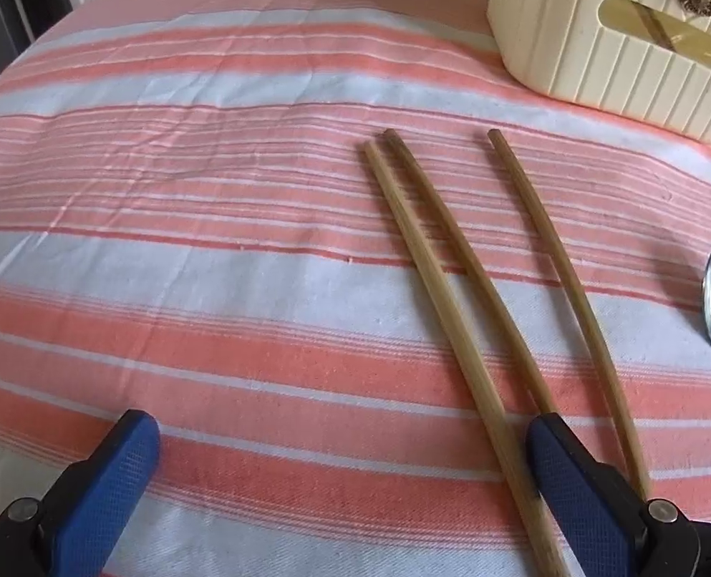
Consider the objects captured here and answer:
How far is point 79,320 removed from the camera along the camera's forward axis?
12.5 centimetres

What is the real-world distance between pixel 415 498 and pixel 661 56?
0.747ft

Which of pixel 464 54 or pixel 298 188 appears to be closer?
pixel 298 188

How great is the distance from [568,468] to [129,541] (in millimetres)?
110

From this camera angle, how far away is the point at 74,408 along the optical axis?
0.11m

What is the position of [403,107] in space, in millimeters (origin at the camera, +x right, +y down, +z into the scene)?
(22, -80, 185)

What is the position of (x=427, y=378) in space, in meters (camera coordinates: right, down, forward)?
(0.020, 0.025, 0.120)

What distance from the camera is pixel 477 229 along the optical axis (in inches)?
5.85

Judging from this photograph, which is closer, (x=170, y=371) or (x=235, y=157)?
(x=170, y=371)

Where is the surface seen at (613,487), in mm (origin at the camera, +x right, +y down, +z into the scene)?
(53, 40, 73)

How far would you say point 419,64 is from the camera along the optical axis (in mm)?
207

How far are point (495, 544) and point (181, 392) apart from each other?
0.308ft

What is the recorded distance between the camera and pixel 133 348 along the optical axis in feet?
0.40

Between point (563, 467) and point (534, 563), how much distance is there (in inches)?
1.19

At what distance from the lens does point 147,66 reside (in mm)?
208

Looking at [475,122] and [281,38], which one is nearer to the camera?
[475,122]

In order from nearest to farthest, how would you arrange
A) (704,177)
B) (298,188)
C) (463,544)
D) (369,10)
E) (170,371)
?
1. (463,544)
2. (170,371)
3. (298,188)
4. (704,177)
5. (369,10)

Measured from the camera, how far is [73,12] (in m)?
0.28

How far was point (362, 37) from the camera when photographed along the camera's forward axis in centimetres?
21.9

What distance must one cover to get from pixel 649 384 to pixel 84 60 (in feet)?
1.11

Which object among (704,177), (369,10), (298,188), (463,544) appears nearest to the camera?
(463,544)

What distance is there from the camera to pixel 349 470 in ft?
0.35

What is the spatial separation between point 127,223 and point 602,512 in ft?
0.55
